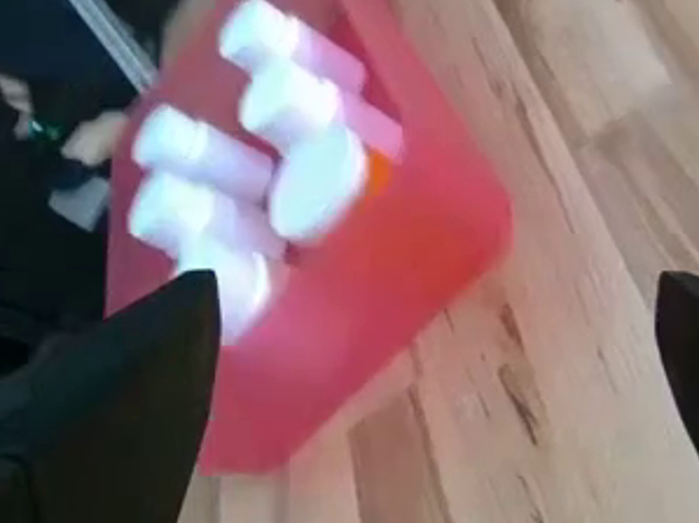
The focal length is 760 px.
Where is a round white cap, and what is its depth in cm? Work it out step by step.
Location: (258, 36)
Edge pixels: (241, 66), (277, 8)
Apparent size = √((277 − 241)² + (66 − 8)²) = 68 px
True size ≈ 3.4 cm
Depth = focal length × true size / apparent size = 760 × 3.4 / 68 = 38.0 cm
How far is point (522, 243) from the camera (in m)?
0.28
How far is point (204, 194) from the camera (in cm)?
37.1
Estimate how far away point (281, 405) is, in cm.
29.4
